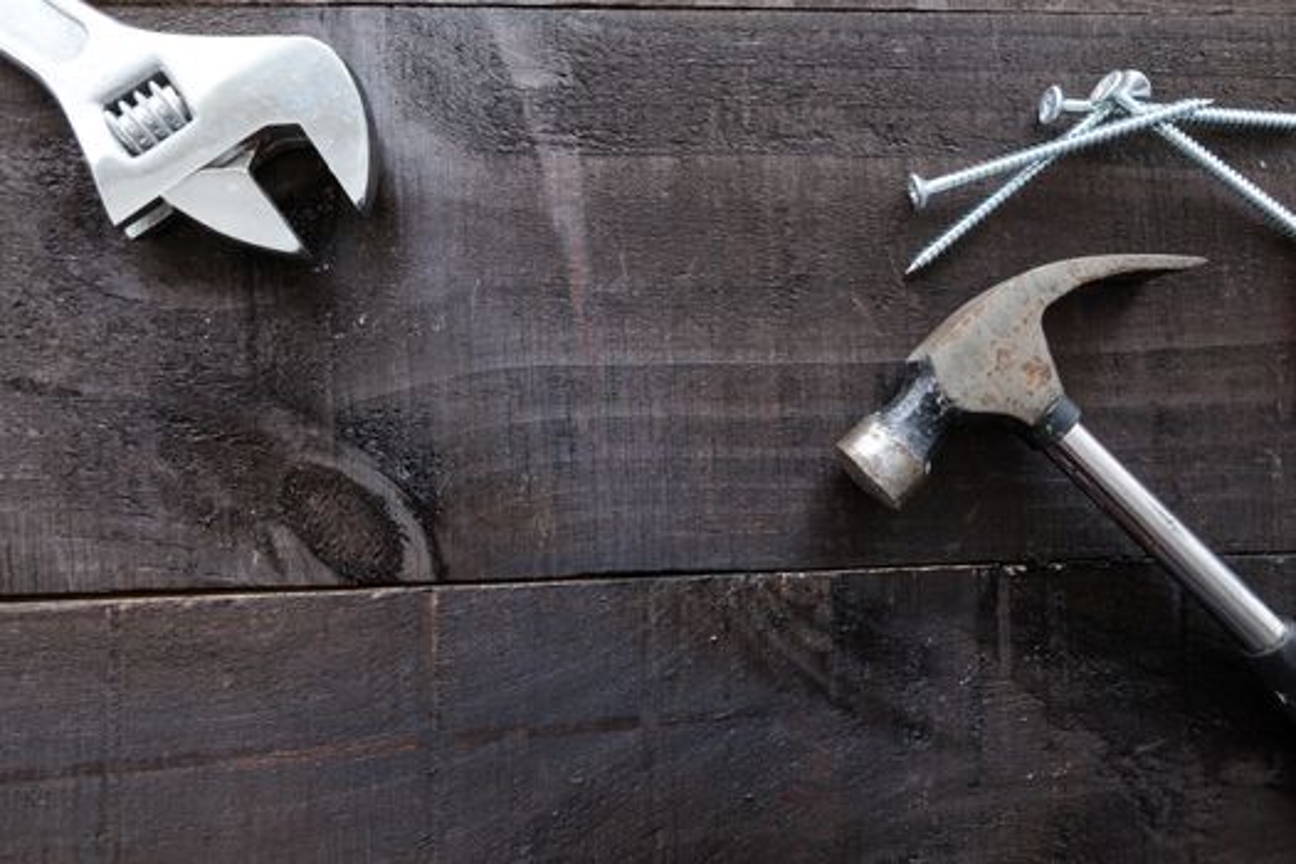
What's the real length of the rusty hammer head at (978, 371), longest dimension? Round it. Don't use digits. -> Twelve centimetres
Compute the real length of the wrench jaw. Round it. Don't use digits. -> Eight centimetres
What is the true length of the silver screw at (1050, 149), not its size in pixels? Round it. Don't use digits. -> Ten centimetres
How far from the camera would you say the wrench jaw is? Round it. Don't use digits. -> Fifty-eight centimetres
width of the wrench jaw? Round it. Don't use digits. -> Six centimetres
